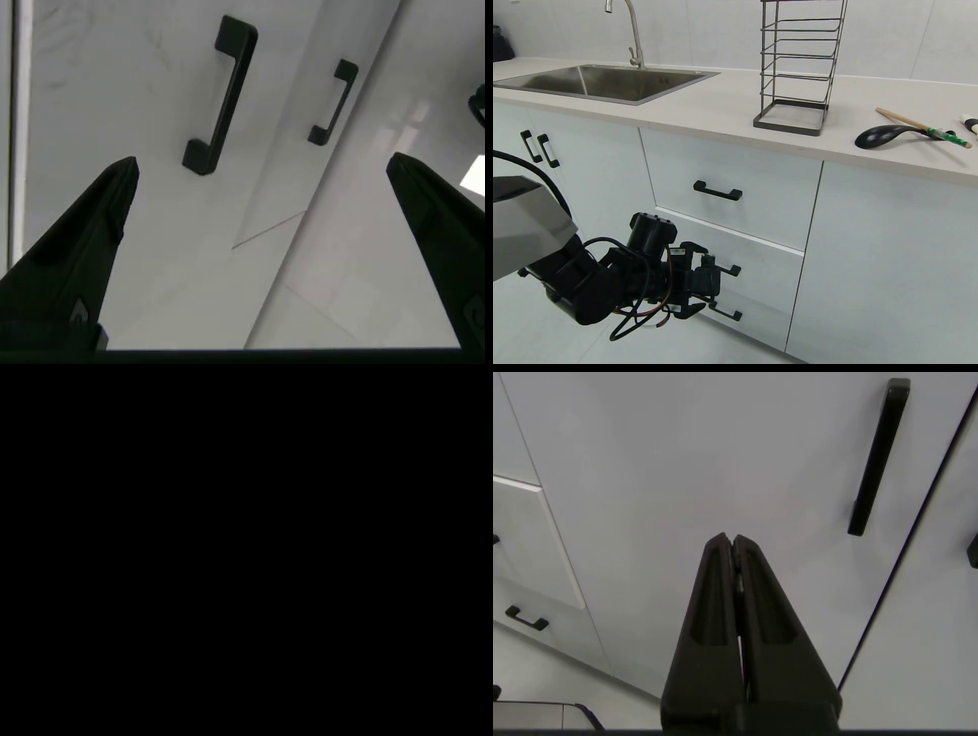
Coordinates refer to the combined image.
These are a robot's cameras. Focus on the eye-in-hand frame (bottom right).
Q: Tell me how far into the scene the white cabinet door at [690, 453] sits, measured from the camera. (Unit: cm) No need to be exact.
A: 28 cm.
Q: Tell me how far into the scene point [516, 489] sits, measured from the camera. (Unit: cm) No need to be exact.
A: 39 cm.
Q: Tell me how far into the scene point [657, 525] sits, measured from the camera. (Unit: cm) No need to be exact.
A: 35 cm.
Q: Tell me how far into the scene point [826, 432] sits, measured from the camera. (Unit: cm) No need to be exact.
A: 23 cm.
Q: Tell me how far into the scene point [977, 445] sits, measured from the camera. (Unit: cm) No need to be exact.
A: 20 cm.
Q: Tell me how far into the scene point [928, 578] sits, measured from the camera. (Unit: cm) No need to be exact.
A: 26 cm.
